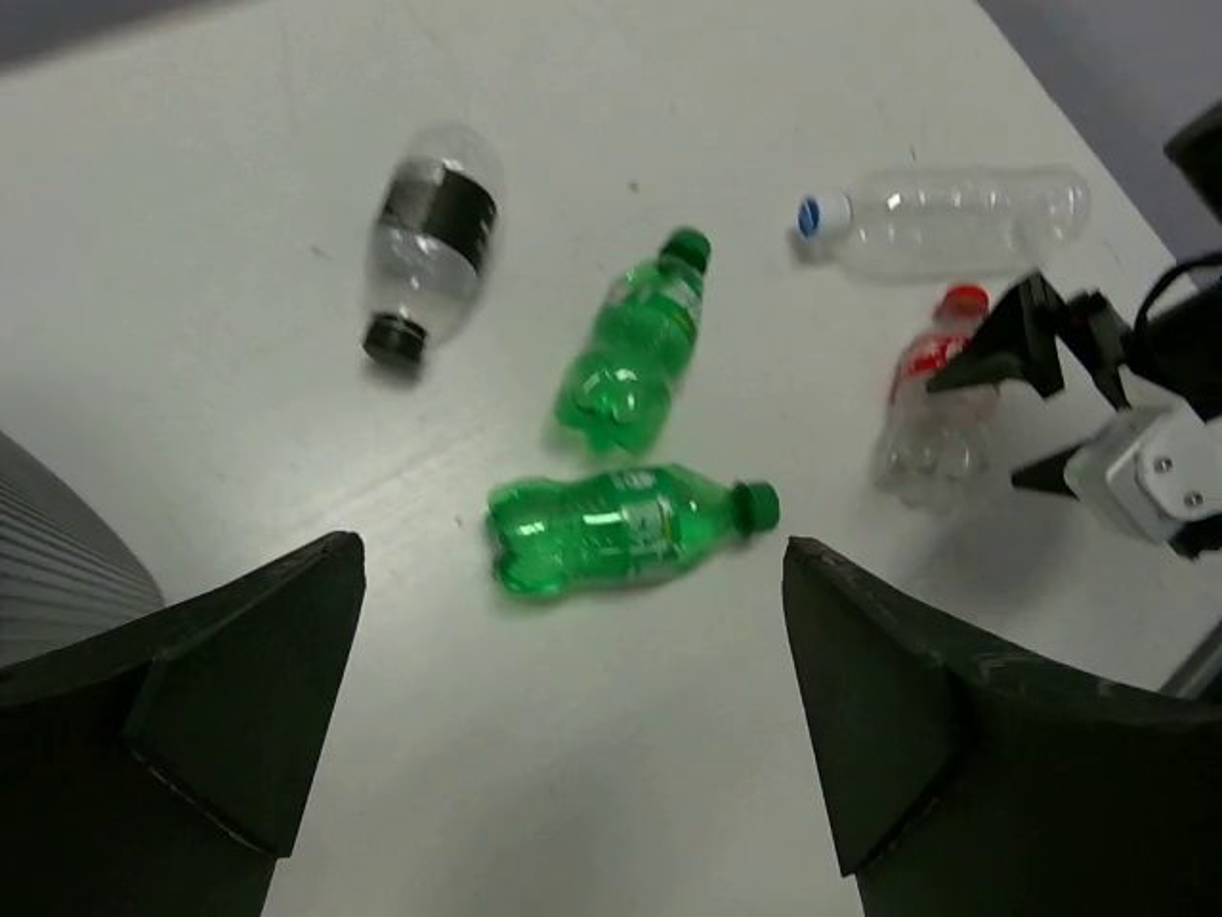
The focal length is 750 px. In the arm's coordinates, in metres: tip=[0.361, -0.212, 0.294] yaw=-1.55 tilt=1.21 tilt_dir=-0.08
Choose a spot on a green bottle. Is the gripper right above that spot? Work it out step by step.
Green bottle: at (617, 386)
Going straight down, the gripper lands at: (460, 649)
Offset right in the picture ≈ 0.068 m
Offset up in the picture ≈ 0.130 m
Picture right, in the arm's axes = (cos(yaw), sin(yaw)) = (cos(-1.55), sin(-1.55)) = (0.021, -1.000)
Picture up, in the arm's axes = (-sin(yaw), cos(yaw)) = (1.000, 0.021)
Move = offset right × picture right + offset up × picture up = 0.068 × (0.021, -1.000) + 0.130 × (1.000, 0.021) = (0.131, -0.065) m
New position = tip + move = (0.361, -0.212) + (0.131, -0.065) = (0.492, -0.277) m
Length of the move = √(0.131² + (-0.065)²) = 0.146 m
Lined up (within 0.02 m)? 0.146 ≥ 0.02, so no
